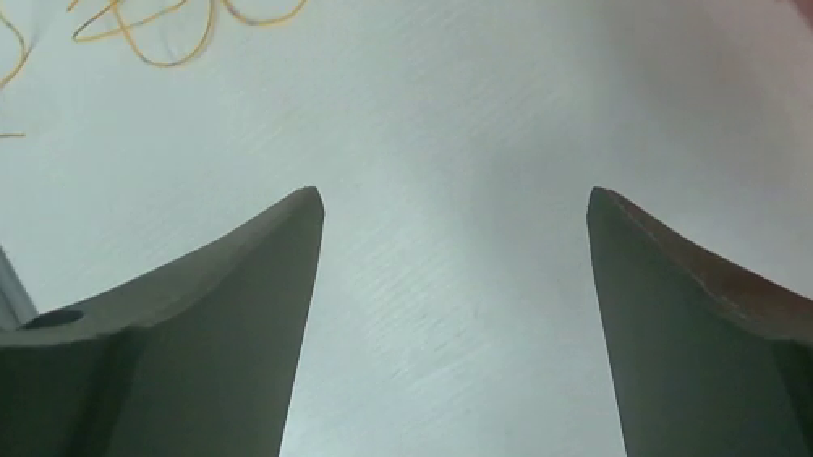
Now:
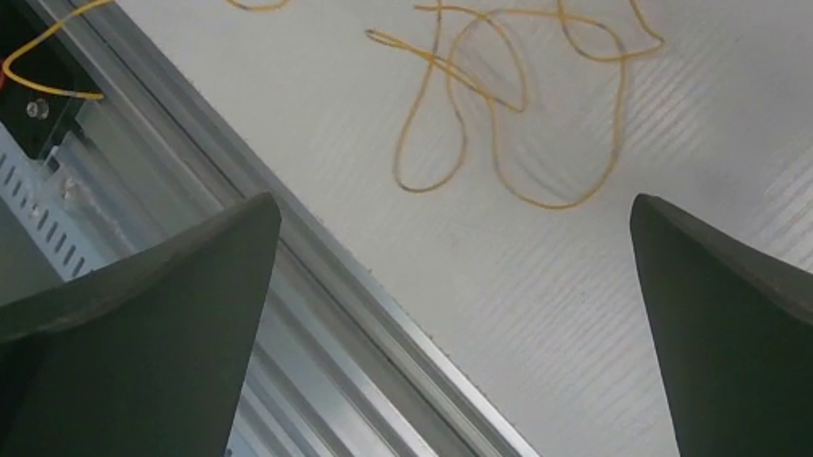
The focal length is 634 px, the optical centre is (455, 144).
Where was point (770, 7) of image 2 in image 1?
[495, 400]
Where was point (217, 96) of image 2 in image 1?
[29, 279]
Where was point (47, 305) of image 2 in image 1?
on the gripper
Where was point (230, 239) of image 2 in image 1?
on the gripper
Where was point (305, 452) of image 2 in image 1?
out of view
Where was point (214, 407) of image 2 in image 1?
on the gripper
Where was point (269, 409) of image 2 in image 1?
out of view
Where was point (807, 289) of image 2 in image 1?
on the gripper
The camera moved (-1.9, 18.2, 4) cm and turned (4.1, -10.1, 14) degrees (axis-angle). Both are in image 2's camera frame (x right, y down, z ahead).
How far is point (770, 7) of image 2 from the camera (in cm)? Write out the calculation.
Same point in image 1: (495, 400)
Lens distortion: small
Without the rotation = (495, 400) rotated by (-4.1, 10.1, -14) degrees = (684, 432)
Disparity in y = 432 - 7 = 425 px
Pixels from centre = 432 - 144 = 288 px
Depth = (focal length * move down - pixels from centre * move ahead) / disparity = (634 * 18.2 - 288 * 4) / 425 = (11538.8 - 1152) / 425 = 10386.8 / 425 = 24.4 cm
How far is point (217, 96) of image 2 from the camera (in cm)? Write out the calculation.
Same point in image 1: (29, 279)
Lens distortion: small
Without the rotation = (29, 279) rotated by (-4.1, 10.1, -14) degrees = (213, 393)
Disparity in y = 393 - 96 = 297 px
Pixels from centre = 393 - 144 = 249 px
Depth = (focal length * move down - pixels from centre * move ahead) / disparity = (634 * 18.2 - 249 * 4) / 297 = (11538.8 - 996) / 297 = 10542.8 / 297 = 35.5 cm
